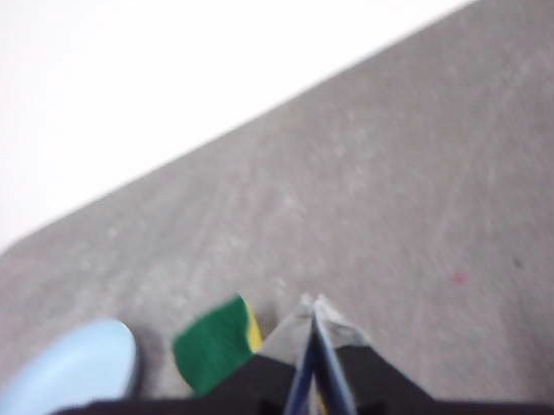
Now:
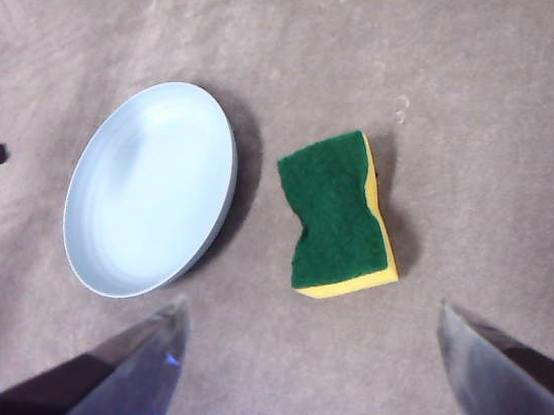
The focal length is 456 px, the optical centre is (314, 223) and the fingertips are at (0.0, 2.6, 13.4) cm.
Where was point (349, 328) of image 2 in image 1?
out of view
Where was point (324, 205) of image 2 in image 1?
[210, 358]
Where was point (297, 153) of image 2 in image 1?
[189, 328]
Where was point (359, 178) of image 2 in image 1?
[239, 325]
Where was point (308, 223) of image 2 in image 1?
[197, 381]
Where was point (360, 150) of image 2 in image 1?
[240, 305]
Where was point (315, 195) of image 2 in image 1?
[203, 353]
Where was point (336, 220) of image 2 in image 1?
[220, 362]
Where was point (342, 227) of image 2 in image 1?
[225, 365]
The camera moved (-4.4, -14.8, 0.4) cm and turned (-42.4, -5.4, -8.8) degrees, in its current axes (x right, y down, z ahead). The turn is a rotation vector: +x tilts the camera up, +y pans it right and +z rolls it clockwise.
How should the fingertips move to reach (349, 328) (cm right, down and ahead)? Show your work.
In image 1: out of view, so can't triangulate
Estimated depth ≈ 30.7 cm
Right of the camera = (x - centre x) · depth / focal length = (349 - 314) · 30.7 / 456 = 2.4 cm
Down from the camera = (y - centre y) · depth / focal length = (328 - 223) · 30.7 / 456 = 7.1 cm
From the fingertips = (right, down, depth) - fingertips = (2.4, 7.1, 30.7) - (0.0, 2.6, 13.4) = (2.4, 4.5, 17.3) cm
Would the fingertips close on that exact spot? no
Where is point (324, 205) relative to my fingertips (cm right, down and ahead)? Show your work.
In image 1: (210, 358)
Lens distortion: small
Corrected for the turn = (210, 358) rotated by (42.4, 5.4, 8.8) degrees = (258, -13)
Disparity in y = -13 - 205 = -218 px
Pixels from centre = -13 - 223 = -236 px
Depth = (focal length · move down - pixels from centre · move ahead) / disparity = (456 · (-14.8) - (-236) · 0.4) / (-218) = (-6748.8 - (-94.4)) / (-218) = -6654.4 / (-218) = 30.5 cm
Right of the camera = (x - centre x) · depth / focal length = (324 - 314) · 30.5 / 456 = 0.7 cm
Down from the camera = (y - centre y) · depth / focal length = (205 - 223) · 30.5 / 456 = -1.2 cm
From the fingertips = (right, down, depth) - fingertips = (0.7, -1.2, 30.5) - (0.0, 2.6, 13.4) = (0.7, -3.8, 17.1) cm
Would the fingertips close on that exact spot? no
